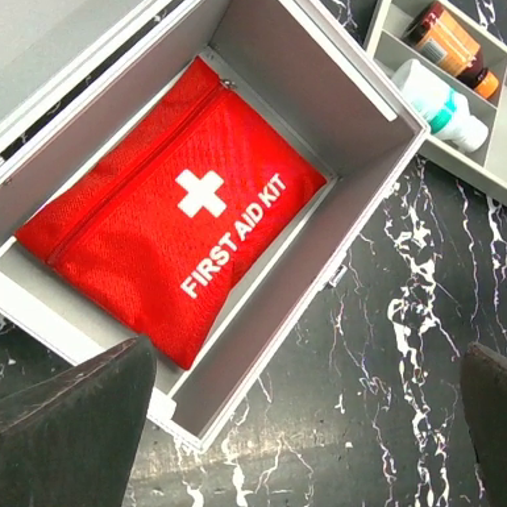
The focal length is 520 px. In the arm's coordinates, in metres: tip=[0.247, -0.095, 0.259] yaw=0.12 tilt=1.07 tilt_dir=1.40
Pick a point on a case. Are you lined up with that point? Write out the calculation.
Case: pixel (254, 20)
Spot straight below the gripper: (146, 352)
Gap right in the image ~ 0.045 m
Gap up in the image ~ 0.221 m
Image right, in the arm's axes = (cos(yaw), sin(yaw)) = (cos(0.12), sin(0.12)) = (0.993, 0.120)
Image up, in the arm's axes = (-sin(yaw), cos(yaw)) = (-0.120, 0.993)
Move = gap right * image right + gap up * image up = 0.045 * (0.993, 0.120) + 0.221 * (-0.120, 0.993) = (0.018, 0.225) m
Goal = tip + move = (0.247, -0.095) + (0.018, 0.225) = (0.265, 0.130) m
Distance to move = sqrt(0.018**2 + 0.225**2) = 0.226 m
Lined up (within 0.02 m)? 0.226 >= 0.02, so no
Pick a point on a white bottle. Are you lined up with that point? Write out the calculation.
White bottle: pixel (429, 95)
Spot straight below the gripper: (146, 352)
Gap right in the image ~ 0.216 m
Gap up in the image ~ 0.221 m
Image right, in the arm's axes = (cos(yaw), sin(yaw)) = (cos(0.12), sin(0.12)) = (0.993, 0.120)
Image up, in the arm's axes = (-sin(yaw), cos(yaw)) = (-0.120, 0.993)
Move = gap right * image right + gap up * image up = 0.216 * (0.993, 0.120) + 0.221 * (-0.120, 0.993) = (0.188, 0.245) m
Goal = tip + move = (0.247, -0.095) + (0.188, 0.245) = (0.435, 0.150) m
Distance to move = sqrt(0.188**2 + 0.245**2) = 0.309 m
Lined up (within 0.02 m)? 0.309 >= 0.02, so no
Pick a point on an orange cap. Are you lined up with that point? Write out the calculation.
Orange cap: pixel (487, 86)
Spot straight below the gripper: (146, 352)
Gap right in the image ~ 0.294 m
Gap up in the image ~ 0.254 m
Image right, in the arm's axes = (cos(yaw), sin(yaw)) = (cos(0.12), sin(0.12)) = (0.993, 0.120)
Image up, in the arm's axes = (-sin(yaw), cos(yaw)) = (-0.120, 0.993)
Move = gap right * image right + gap up * image up = 0.294 * (0.993, 0.120) + 0.254 * (-0.120, 0.993) = (0.261, 0.288) m
Goal = tip + move = (0.247, -0.095) + (0.261, 0.288) = (0.508, 0.193) m
Distance to move = sqrt(0.261**2 + 0.288**2) = 0.389 m
Lined up (within 0.02 m)? 0.389 >= 0.02, so no
